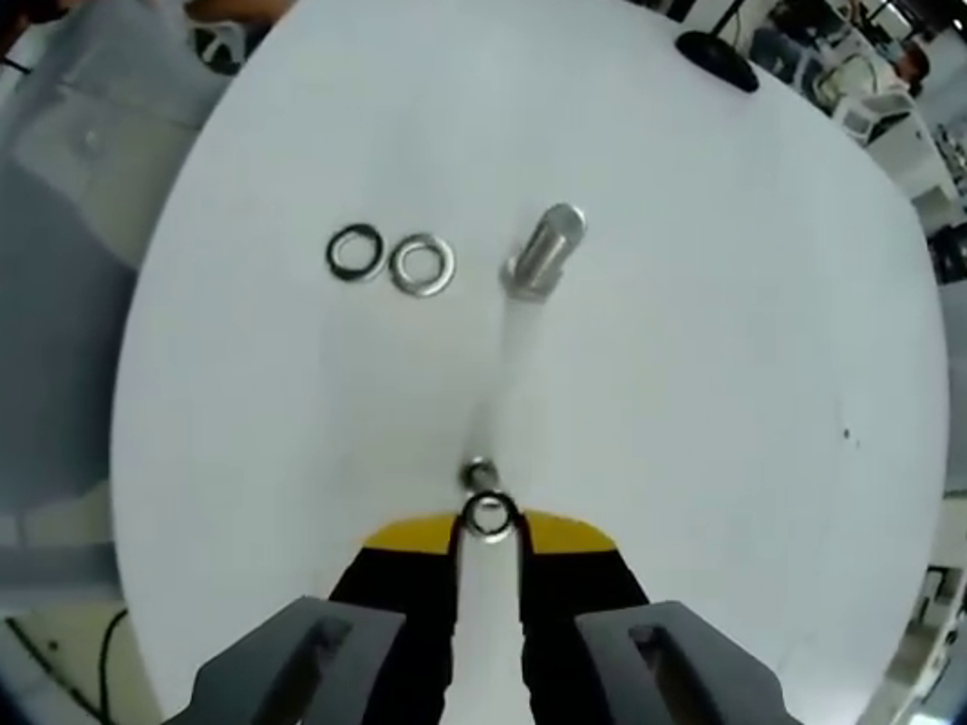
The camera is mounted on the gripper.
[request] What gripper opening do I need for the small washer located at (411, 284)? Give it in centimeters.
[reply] 3.4
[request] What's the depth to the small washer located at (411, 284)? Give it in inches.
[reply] 7.9
